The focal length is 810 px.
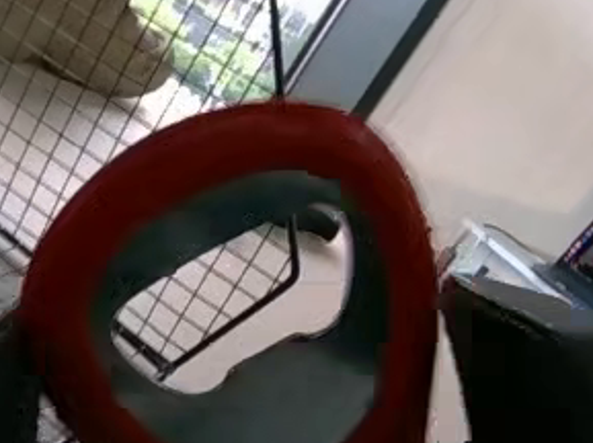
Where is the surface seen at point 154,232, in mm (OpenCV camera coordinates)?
(-14, 1, 80)

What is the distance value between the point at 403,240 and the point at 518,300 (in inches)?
0.51

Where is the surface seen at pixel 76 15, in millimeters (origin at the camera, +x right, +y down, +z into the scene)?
(-173, -164, 630)

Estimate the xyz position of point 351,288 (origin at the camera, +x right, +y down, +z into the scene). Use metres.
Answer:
(0.006, 0.008, 0.098)

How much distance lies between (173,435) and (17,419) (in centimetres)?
1.8

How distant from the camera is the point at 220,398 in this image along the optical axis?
106mm

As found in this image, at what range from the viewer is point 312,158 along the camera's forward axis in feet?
0.268

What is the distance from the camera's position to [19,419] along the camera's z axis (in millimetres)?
81

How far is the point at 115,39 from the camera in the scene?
0.673m

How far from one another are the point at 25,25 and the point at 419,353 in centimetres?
57.9

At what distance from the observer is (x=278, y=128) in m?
0.080

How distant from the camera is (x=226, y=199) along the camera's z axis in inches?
3.21

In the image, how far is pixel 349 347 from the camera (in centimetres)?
9.7

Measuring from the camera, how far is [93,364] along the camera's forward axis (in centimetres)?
8.5

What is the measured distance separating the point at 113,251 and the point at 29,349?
0.053 ft

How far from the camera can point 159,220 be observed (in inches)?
3.11

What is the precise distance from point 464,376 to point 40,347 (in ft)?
0.152
